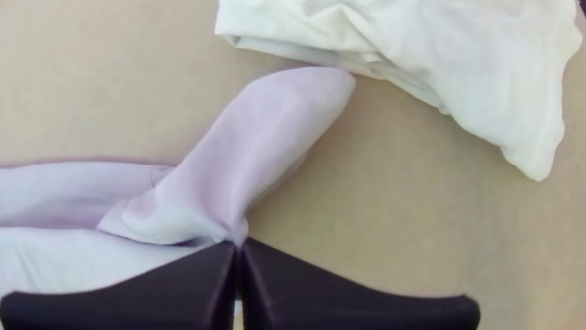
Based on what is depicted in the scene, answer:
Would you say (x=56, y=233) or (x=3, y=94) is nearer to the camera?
(x=56, y=233)

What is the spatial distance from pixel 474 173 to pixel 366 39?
143 millimetres

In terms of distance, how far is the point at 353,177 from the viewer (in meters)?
0.262

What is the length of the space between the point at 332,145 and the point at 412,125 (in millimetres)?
67

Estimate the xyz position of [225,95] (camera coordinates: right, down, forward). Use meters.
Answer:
(-0.052, -0.055, 0.262)

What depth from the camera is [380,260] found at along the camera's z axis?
26.2 cm

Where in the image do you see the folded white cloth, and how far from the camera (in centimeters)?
(441,29), 21.8 centimeters

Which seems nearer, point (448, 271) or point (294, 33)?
point (294, 33)

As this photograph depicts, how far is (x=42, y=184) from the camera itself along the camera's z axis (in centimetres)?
24.0

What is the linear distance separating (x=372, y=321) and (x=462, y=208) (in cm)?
25.8

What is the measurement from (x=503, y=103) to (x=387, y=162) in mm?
105

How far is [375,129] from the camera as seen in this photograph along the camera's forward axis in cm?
26.1

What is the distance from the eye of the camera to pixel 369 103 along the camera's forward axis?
0.855 feet

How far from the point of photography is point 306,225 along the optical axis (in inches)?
10.34

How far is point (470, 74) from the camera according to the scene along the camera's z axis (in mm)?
219

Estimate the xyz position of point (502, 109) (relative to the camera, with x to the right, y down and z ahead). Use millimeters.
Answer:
(160, -40, 221)

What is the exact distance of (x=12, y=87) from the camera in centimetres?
26.3
